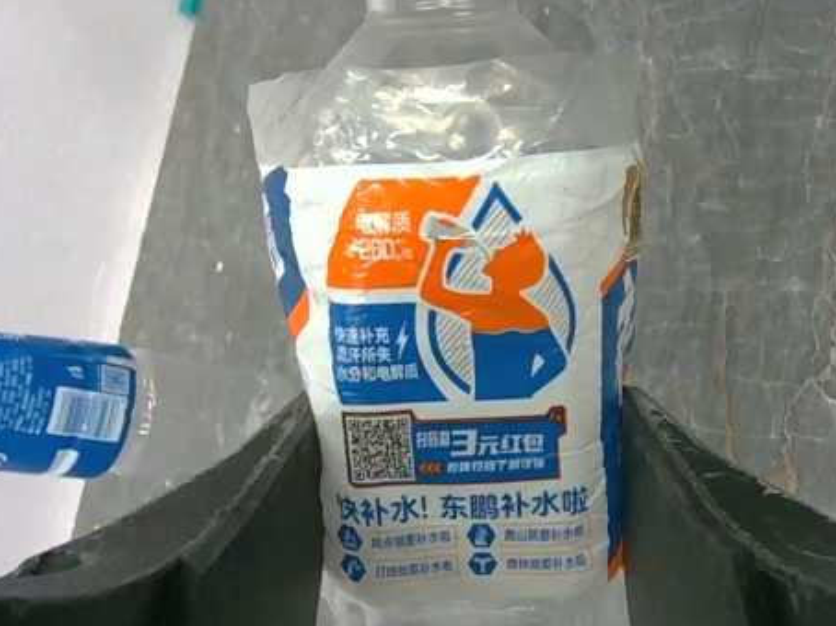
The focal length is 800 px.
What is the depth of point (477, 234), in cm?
11.1
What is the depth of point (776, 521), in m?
0.09
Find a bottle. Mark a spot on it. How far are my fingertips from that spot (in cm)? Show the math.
Where the fingertips would meet: pixel (477, 407), depth ~ 14.9 cm
Bottle: pixel (34, 405), depth ~ 34.6 cm
Forward = object depth - fingertip depth = 34.6 - 14.9 = 19.7 cm
Right of the fingertips ~ -19.7 cm
Down from the fingertips ~ 2.4 cm
Total distance = sqrt(forward**2 + right**2 + down**2) = sqrt(19.7**2 + (-19.7)**2 + 2.4**2) = 28.0 cm
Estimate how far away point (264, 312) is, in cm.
49.4
